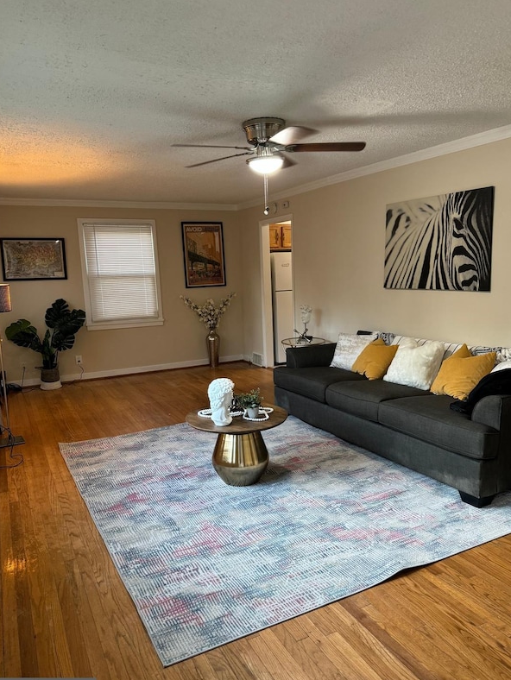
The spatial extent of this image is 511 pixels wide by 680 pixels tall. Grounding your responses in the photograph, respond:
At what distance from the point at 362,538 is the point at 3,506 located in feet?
7.51

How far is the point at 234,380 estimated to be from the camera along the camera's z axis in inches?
261

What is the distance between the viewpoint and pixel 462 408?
318 cm

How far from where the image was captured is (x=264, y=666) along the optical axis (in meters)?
1.84

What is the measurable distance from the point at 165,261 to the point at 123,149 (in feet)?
11.3

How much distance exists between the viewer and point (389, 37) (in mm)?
2172

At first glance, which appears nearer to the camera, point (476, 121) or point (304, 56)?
point (304, 56)

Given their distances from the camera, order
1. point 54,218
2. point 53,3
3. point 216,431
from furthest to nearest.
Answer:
point 54,218 > point 216,431 > point 53,3

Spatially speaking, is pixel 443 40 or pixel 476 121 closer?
pixel 443 40

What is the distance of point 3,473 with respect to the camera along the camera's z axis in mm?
3755

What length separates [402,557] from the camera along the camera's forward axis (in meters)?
2.48

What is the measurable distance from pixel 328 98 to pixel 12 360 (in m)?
5.28

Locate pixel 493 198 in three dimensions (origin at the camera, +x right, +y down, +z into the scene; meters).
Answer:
(1.86, -1.11, 3.91)

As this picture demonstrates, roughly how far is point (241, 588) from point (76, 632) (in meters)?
0.73

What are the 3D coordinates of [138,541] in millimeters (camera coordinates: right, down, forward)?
(-651, 1122, 2732)

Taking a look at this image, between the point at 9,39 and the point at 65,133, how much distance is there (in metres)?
1.42

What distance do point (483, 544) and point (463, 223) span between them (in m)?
2.63

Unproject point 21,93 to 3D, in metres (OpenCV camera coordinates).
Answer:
(-1.24, -1.30, 2.64)

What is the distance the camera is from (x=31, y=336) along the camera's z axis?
629 centimetres

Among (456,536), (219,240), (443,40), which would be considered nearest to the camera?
(443,40)

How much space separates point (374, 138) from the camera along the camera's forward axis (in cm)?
391

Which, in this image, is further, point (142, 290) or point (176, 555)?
point (142, 290)

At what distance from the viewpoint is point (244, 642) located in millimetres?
1964
